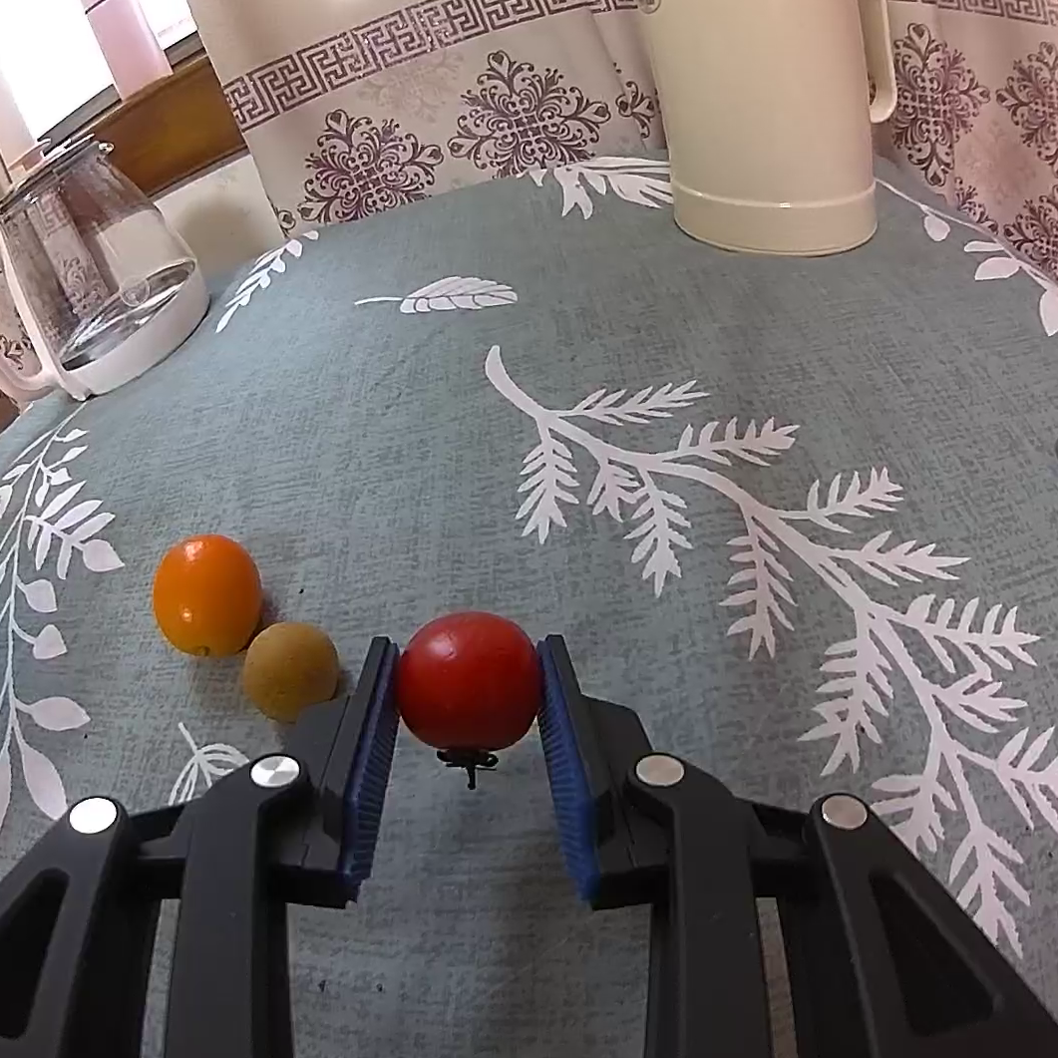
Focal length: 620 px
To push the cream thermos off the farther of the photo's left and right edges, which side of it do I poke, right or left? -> right
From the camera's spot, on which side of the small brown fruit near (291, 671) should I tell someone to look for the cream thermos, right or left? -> right
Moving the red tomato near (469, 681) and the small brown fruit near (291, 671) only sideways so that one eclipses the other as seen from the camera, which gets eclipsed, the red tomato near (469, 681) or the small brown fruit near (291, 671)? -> the small brown fruit
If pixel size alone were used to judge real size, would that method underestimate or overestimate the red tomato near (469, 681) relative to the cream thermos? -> overestimate
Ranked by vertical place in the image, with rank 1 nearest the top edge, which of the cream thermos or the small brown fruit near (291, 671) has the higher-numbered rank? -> the small brown fruit
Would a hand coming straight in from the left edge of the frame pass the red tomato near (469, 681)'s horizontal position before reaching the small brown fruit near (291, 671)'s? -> no
